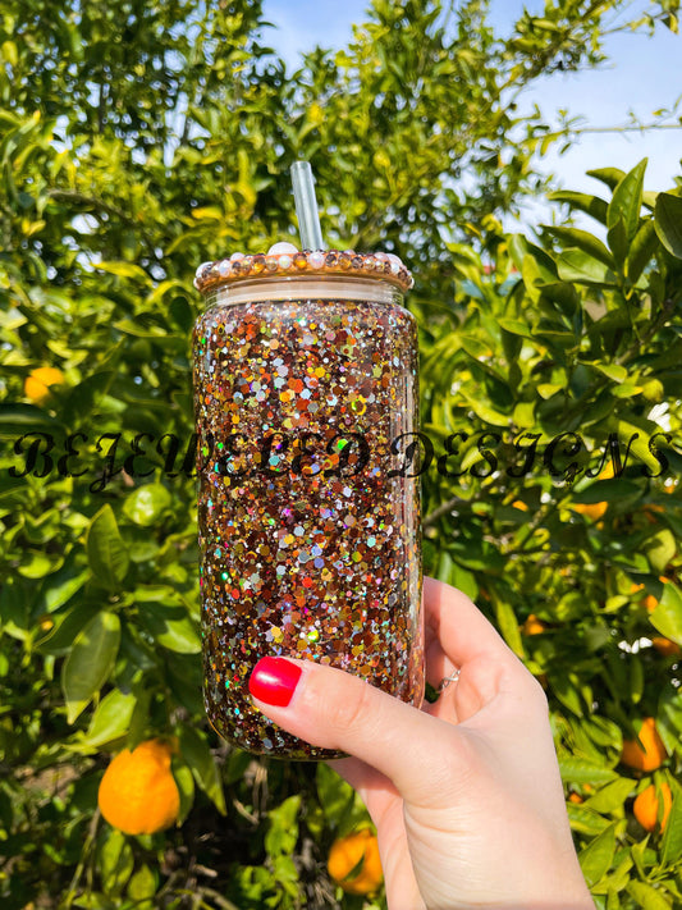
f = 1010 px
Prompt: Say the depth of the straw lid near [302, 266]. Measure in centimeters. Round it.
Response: 30 centimeters

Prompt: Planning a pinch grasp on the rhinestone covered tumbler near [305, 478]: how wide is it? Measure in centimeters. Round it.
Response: 7 centimeters

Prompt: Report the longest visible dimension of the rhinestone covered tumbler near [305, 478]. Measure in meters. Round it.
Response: 0.16 meters

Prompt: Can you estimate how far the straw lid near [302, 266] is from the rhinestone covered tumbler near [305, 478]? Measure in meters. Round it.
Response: 0.06 meters

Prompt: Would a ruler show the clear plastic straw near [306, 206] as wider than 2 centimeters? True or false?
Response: false

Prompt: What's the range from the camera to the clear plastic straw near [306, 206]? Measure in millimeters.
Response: 349 millimeters

